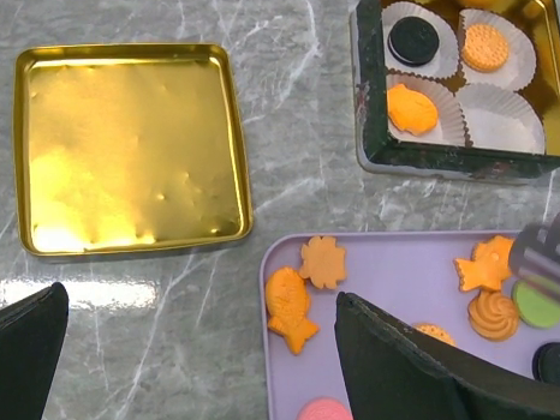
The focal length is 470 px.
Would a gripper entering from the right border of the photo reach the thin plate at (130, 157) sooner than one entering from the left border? no
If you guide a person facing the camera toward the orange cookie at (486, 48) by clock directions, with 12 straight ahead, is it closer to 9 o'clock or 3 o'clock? 9 o'clock
